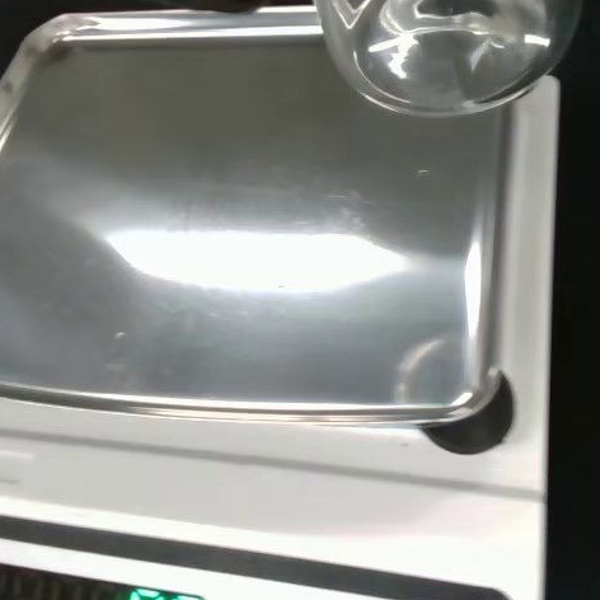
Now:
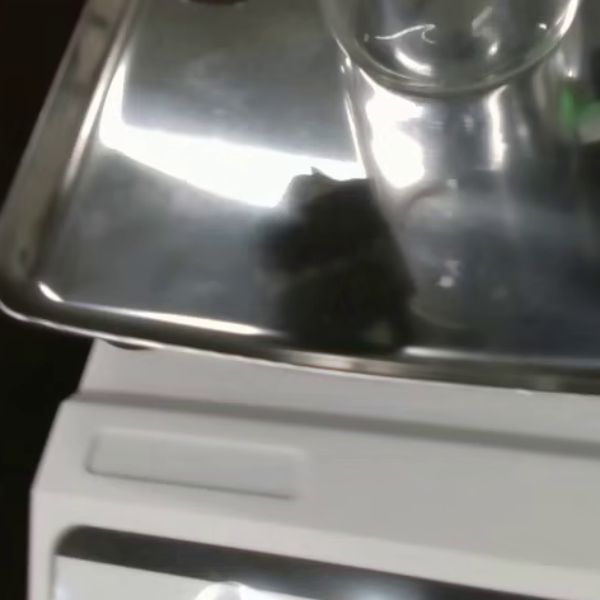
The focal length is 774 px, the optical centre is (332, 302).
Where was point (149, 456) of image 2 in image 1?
out of view
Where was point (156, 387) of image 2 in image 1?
out of view
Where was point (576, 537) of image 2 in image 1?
[181, 504]
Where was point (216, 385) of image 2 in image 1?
out of view
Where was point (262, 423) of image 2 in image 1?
[15, 440]
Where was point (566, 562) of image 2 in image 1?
[171, 519]
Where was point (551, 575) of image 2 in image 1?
[161, 526]
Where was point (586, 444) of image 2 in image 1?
[201, 452]
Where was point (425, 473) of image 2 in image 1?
[105, 469]
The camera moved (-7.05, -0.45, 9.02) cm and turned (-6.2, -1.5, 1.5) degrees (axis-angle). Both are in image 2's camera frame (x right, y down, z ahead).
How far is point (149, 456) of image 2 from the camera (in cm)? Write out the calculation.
In image 1: out of view, so can't triangulate
Depth ≈ 13.7 cm
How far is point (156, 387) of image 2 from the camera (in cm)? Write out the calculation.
In image 1: out of view, so can't triangulate
Depth ≈ 14.4 cm
